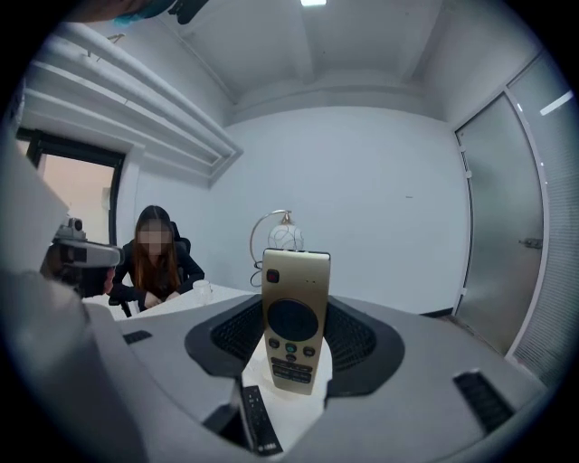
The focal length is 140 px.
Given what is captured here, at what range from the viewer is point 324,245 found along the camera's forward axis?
1.292 metres

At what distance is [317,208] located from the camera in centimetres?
129.8

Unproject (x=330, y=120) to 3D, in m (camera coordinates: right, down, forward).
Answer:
(0.416, -1.202, 1.242)

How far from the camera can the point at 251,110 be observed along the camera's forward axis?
1532 mm

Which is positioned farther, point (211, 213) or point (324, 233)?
point (211, 213)

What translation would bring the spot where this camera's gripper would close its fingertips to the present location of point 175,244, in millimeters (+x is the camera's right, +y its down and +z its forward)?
(-785, 48, 652)

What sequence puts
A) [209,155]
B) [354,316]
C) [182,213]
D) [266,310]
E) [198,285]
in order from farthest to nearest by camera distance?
[209,155] > [182,213] > [198,285] > [266,310] > [354,316]

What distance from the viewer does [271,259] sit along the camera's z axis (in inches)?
3.85

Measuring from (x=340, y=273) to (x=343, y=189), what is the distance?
2.676 ft

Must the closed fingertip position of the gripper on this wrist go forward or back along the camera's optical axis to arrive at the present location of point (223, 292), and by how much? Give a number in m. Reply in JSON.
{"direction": "forward", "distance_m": 0.528}

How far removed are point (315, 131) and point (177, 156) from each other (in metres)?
1.505

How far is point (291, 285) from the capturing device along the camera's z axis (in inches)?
3.75

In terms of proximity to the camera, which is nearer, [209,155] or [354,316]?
[354,316]

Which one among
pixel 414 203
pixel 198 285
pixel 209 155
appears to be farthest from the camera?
pixel 209 155

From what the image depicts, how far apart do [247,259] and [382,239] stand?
1.423 m

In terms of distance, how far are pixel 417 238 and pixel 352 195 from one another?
2.617ft

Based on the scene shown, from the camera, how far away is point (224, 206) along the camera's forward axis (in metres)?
1.549

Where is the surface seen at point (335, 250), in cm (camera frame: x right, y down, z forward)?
(40.6, 20.3, 126.9)

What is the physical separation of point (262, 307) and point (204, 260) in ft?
6.029

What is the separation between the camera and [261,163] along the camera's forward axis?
1426 mm

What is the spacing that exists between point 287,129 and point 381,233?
1496 mm

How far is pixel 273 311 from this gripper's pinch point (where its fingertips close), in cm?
1.7

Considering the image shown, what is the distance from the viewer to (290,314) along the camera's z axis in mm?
94

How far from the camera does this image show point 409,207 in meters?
1.093

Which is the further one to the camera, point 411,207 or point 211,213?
point 211,213

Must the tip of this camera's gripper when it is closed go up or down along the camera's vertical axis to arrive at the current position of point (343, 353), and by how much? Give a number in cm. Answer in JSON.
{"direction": "down", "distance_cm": 3.2}

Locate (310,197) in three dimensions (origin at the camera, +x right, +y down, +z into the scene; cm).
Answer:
(17.6, -31.6, 131.2)
